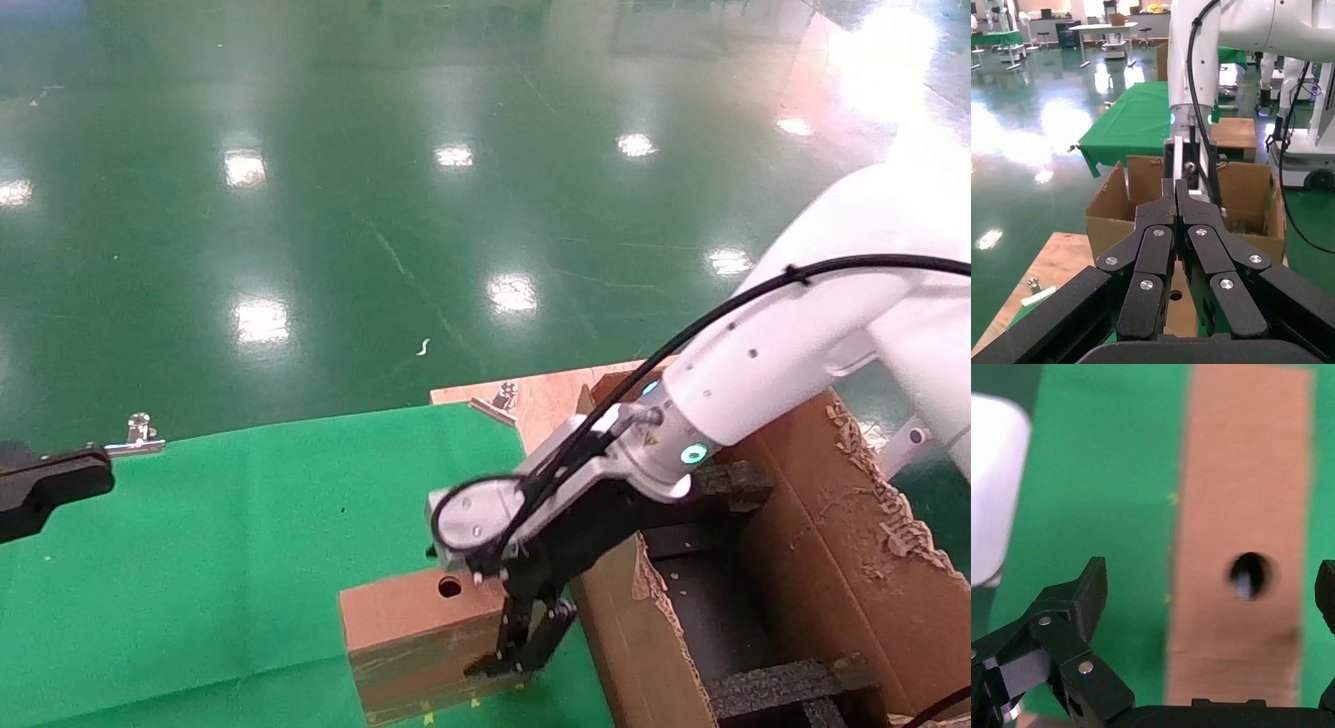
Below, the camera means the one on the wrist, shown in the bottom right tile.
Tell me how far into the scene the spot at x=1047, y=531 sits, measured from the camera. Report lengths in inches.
Somewhere near 15.7 in.
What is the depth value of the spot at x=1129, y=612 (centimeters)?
About 37.8 cm from the camera.
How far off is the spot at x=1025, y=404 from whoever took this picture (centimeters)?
Close to 45.9 cm.
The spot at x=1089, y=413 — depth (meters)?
Around 0.414 m.
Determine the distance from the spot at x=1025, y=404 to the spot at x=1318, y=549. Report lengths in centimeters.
Around 41.7 cm.
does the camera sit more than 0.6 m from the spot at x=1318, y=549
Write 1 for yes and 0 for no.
0
